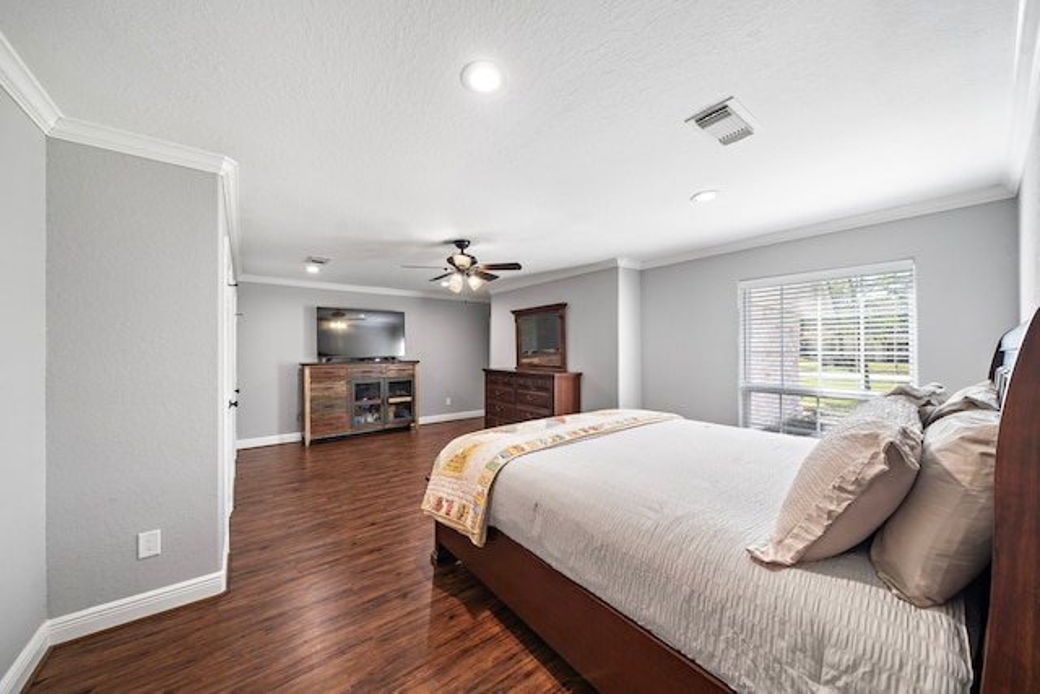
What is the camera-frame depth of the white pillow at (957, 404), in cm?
132.7
